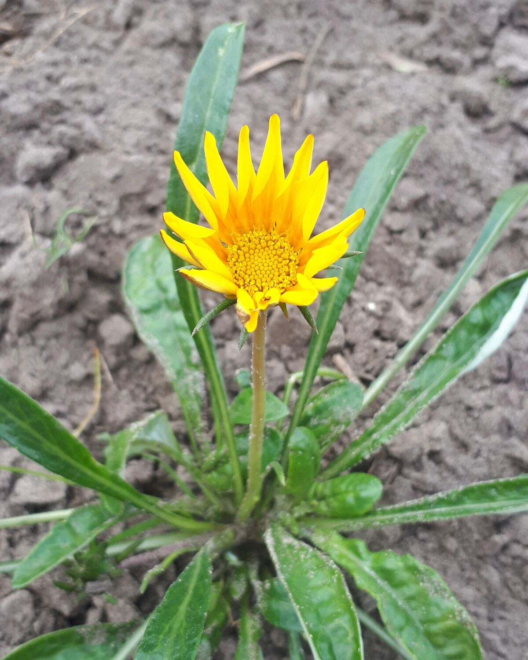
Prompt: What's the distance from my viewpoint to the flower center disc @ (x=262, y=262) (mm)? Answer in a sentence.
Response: The distance from the camera to the flower center disc @ (x=262, y=262) is 231 mm.

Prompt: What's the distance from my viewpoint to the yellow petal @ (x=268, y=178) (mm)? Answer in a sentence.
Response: The distance from the camera to the yellow petal @ (x=268, y=178) is 227 mm.

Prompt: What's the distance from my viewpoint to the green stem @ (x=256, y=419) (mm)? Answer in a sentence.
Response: The distance from the camera to the green stem @ (x=256, y=419) is 243 mm.

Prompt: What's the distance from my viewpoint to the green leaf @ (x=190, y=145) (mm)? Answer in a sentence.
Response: The distance from the camera to the green leaf @ (x=190, y=145) is 274 mm.

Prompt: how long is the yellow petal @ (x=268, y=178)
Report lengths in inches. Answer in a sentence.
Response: Tip to tip, the yellow petal @ (x=268, y=178) measures about 1.4 in.

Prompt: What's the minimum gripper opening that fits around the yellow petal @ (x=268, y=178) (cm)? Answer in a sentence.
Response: The breadth of the yellow petal @ (x=268, y=178) is about 0.8 cm.

